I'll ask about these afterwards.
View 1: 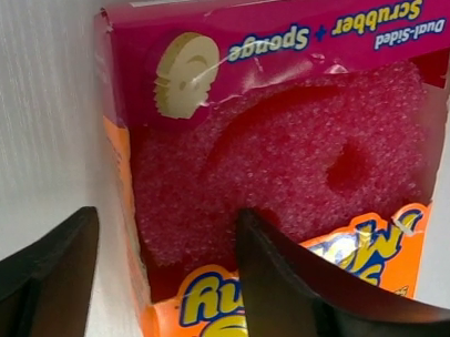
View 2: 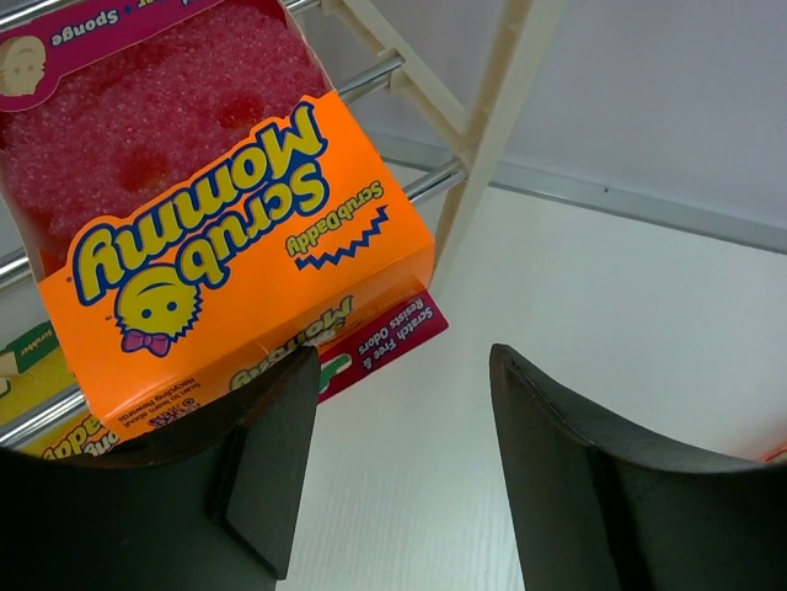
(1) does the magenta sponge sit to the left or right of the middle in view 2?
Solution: Left.
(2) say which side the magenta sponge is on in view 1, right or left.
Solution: Right.
